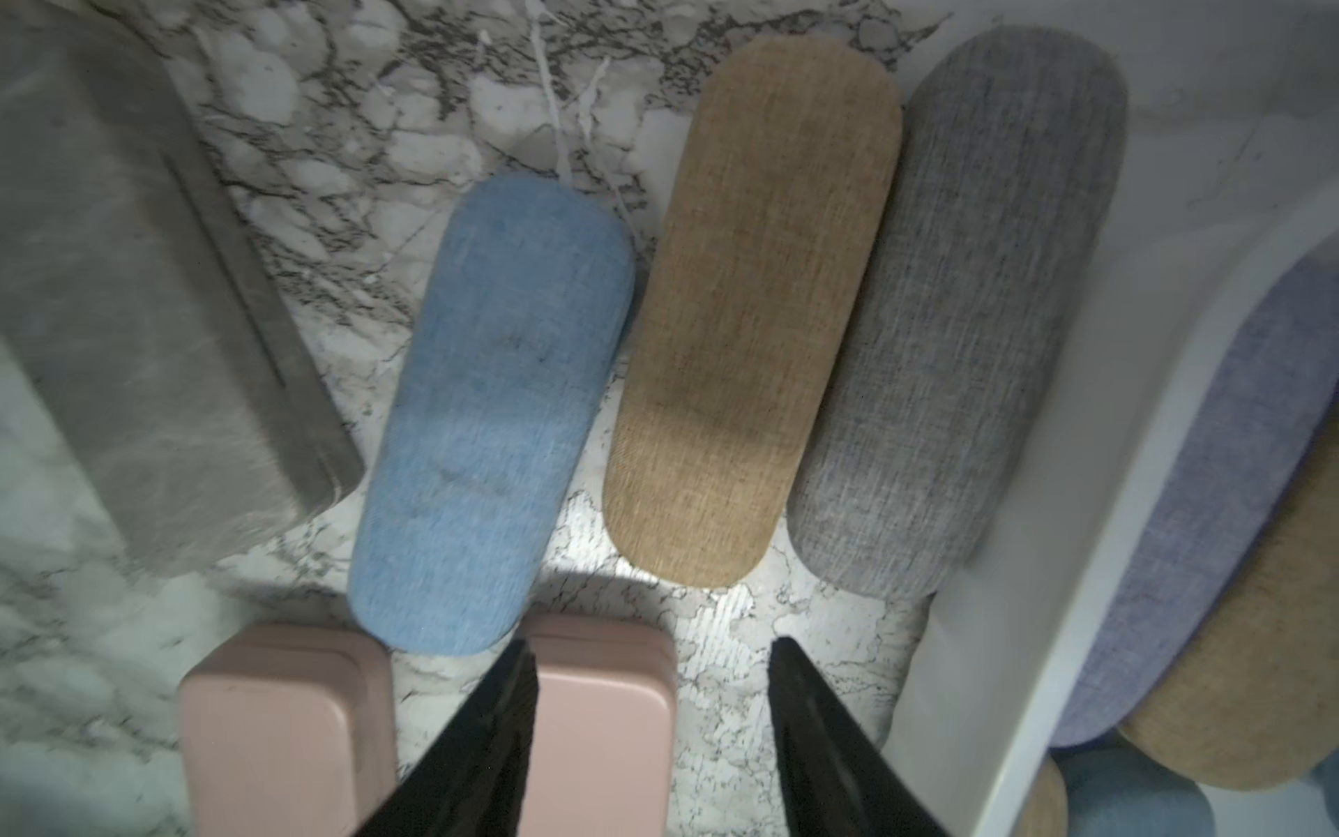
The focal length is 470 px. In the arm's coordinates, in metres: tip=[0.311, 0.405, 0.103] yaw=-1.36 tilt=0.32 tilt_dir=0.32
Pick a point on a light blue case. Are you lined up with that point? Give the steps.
Light blue case: pixel (518, 329)
Going straight down, the gripper lands at: (665, 545)
Error right in the picture ≈ -0.044 m
Error up in the picture ≈ 0.066 m
Picture right, in the arm's axes = (cos(yaw), sin(yaw)) = (cos(-1.36), sin(-1.36)) = (0.209, -0.978)
Picture up, in the arm's axes = (-sin(yaw), cos(yaw)) = (0.978, 0.209)
Move = error right · picture right + error up · picture up = -0.044 · (0.209, -0.978) + 0.066 · (0.978, 0.209) = (0.055, 0.057) m
New position = tip + move = (0.311, 0.405) + (0.055, 0.057) = (0.366, 0.462) m
Distance to move = √(0.055² + 0.057²) = 0.079 m
Lined up (within 0.02 m)? 0.079 ≥ 0.02, so no
